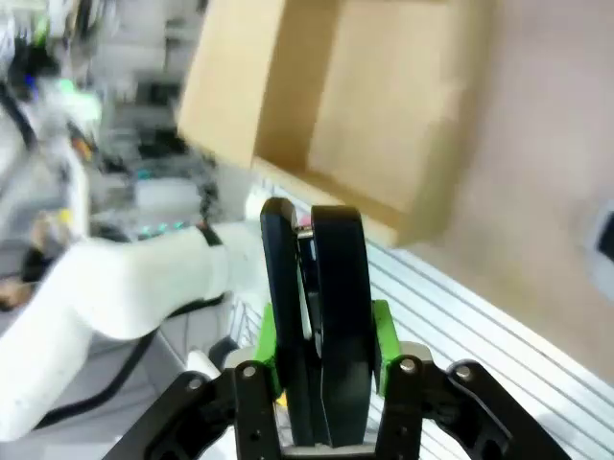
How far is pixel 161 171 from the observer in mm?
2110

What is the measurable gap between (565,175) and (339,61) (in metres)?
0.262

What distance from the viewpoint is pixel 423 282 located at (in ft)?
1.596

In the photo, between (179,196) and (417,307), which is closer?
(417,307)

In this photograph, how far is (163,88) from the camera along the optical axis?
1881 mm

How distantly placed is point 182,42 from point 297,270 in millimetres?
2644

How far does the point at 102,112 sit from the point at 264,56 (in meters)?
1.793

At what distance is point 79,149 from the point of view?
173.7cm

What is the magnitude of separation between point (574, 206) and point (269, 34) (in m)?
0.324

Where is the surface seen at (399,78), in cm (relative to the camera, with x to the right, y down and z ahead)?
(9.1, -15.7, 31.3)

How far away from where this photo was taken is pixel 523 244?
0.262 metres

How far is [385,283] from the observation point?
0.533m

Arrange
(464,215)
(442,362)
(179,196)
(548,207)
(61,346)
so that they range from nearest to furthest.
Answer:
(548,207) < (464,215) < (61,346) < (442,362) < (179,196)

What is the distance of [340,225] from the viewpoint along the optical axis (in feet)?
0.395

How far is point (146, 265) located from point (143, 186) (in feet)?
6.150

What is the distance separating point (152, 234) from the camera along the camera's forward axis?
7.165 feet

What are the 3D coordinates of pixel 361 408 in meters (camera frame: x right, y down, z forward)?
(0.022, 0.071, 0.132)

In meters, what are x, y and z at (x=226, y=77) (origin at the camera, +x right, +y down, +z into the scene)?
(-0.093, -0.184, 0.367)

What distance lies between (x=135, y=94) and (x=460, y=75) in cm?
206.0

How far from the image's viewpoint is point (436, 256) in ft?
1.055

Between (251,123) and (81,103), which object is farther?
(81,103)

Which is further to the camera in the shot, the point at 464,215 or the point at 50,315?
the point at 50,315

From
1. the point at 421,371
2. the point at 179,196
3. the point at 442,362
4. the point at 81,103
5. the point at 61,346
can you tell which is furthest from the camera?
the point at 179,196
